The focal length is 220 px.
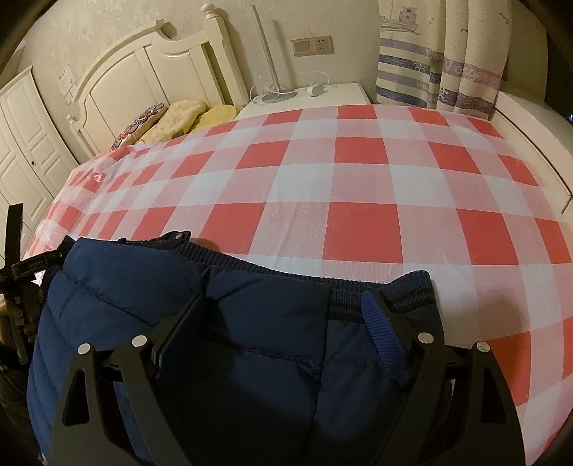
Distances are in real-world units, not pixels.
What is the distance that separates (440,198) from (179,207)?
250mm

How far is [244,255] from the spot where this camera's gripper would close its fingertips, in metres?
0.051

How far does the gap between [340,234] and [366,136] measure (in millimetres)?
138

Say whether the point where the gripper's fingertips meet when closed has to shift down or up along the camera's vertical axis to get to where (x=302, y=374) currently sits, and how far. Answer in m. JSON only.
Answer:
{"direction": "down", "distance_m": 0.031}

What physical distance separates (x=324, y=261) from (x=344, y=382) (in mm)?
76

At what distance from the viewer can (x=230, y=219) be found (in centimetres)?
18.6

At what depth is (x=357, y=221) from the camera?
15.4 centimetres

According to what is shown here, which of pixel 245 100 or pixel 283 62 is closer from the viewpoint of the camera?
pixel 283 62

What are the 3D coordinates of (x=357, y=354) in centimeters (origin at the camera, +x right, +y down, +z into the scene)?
(3.4, 5.7, 9.5)

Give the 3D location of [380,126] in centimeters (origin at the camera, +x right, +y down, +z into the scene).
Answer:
(11.1, -13.4, 22.8)

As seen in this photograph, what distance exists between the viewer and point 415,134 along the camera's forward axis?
0.675 feet

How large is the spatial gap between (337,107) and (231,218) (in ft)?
0.751

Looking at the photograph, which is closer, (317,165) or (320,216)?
(320,216)

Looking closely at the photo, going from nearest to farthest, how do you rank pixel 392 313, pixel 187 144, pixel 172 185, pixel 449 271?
1. pixel 392 313
2. pixel 449 271
3. pixel 172 185
4. pixel 187 144

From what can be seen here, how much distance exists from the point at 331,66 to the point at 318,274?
0.905m

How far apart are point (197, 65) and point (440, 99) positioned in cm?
94.0

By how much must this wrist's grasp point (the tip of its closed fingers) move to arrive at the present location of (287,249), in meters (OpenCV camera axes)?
(-0.002, -0.028, 0.025)

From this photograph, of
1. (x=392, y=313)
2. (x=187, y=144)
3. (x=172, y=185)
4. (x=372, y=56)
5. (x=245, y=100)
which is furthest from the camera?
(x=245, y=100)

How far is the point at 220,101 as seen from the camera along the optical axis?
83.9 cm

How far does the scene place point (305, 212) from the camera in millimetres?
171

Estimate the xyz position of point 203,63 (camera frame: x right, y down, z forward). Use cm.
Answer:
(-36.6, -74.5, 68.1)

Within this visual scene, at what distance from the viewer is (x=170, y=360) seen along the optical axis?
69 mm

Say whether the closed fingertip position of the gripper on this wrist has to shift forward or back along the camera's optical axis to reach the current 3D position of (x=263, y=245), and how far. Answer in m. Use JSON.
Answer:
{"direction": "forward", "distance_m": 0.032}

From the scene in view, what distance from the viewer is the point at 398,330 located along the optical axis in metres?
0.074

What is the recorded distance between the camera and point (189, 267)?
135 mm

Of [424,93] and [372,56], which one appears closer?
[424,93]

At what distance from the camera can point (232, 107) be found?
800mm
